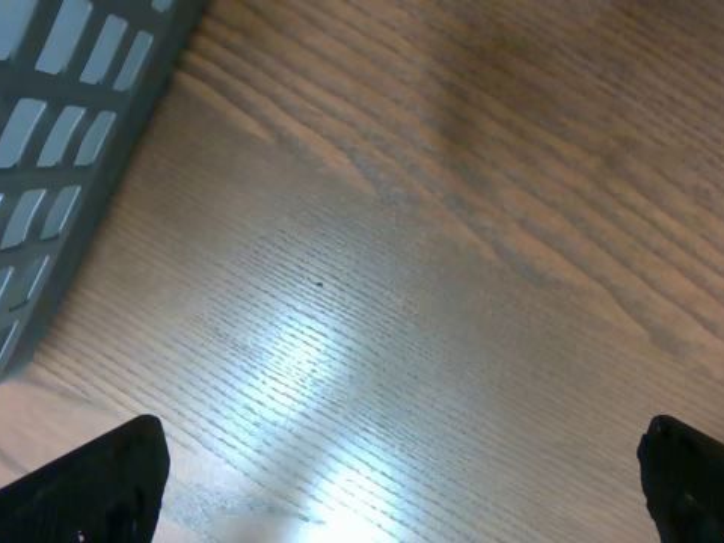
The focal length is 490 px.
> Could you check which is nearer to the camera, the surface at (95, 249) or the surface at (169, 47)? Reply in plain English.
Between the surface at (169, 47) and the surface at (95, 249), the nearer to the camera turns out to be the surface at (169, 47).
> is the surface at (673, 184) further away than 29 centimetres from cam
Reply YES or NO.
NO
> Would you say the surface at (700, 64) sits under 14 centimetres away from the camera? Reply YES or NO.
NO
